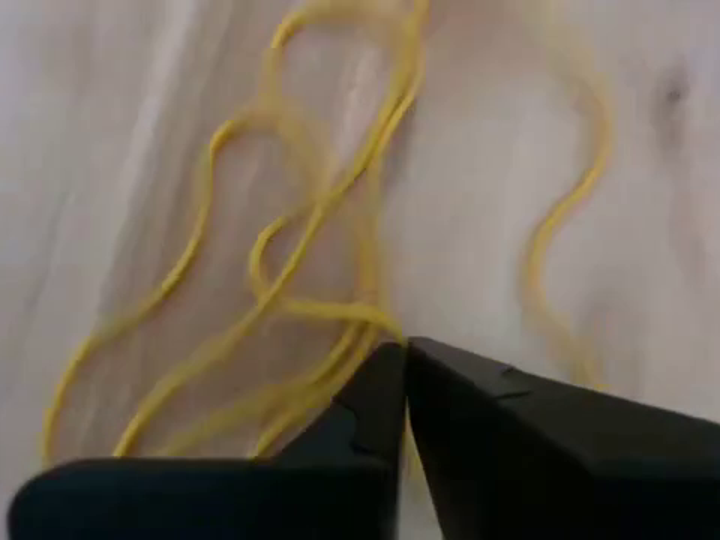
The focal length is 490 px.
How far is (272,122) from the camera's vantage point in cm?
11.0

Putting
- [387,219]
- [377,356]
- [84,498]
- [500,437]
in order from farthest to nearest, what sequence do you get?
[387,219]
[377,356]
[500,437]
[84,498]

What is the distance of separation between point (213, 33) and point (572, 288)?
10.3 centimetres

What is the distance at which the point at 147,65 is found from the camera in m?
0.11

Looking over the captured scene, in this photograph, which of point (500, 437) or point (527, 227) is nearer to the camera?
point (500, 437)

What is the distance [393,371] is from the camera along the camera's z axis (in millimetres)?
85

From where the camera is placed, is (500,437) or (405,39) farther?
(405,39)

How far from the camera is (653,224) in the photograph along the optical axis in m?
0.12

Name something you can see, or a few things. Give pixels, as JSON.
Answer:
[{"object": "yellow rubber bands", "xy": [309, 270]}]

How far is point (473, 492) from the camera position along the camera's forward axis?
6.6 cm

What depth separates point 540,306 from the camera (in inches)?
4.57

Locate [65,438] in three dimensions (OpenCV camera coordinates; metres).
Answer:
(-0.062, 0.035, 0.101)

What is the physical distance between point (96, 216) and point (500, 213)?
0.298 ft

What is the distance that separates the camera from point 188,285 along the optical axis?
0.10 metres

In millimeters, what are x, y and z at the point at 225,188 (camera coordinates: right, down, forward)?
(-30, -18, 107)

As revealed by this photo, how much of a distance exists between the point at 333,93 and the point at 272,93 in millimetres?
14

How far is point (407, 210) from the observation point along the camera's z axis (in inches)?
4.46

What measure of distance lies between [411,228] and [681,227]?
7.1cm
